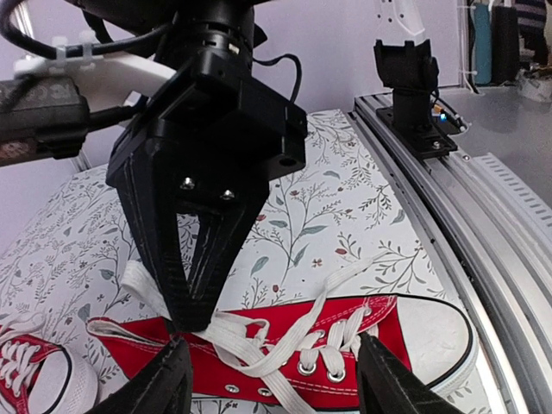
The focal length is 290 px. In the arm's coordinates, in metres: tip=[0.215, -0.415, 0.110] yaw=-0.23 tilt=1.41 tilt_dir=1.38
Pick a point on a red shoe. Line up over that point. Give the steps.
Red shoe: at (288, 355)
Spot straight below the gripper: (300, 400)
Offset right in the image ≈ -0.004 m
Offset up in the image ≈ 0.024 m
Image right, in the arm's axes = (cos(yaw), sin(yaw)) = (cos(-0.23), sin(-0.23)) = (0.974, -0.228)
Image up, in the arm's axes = (-sin(yaw), cos(yaw)) = (0.228, 0.974)
Move = offset right × image right + offset up × image up = -0.004 × (0.974, -0.228) + 0.024 × (0.228, 0.974) = (0.002, 0.024) m
Target = tip + move = (0.215, -0.415) + (0.002, 0.024) = (0.217, -0.391) m
Length of the move = √(0.002² + 0.024²) = 0.024 m
Lined up to begin with (within 0.02 m)? 0.024 ≥ 0.02, so no
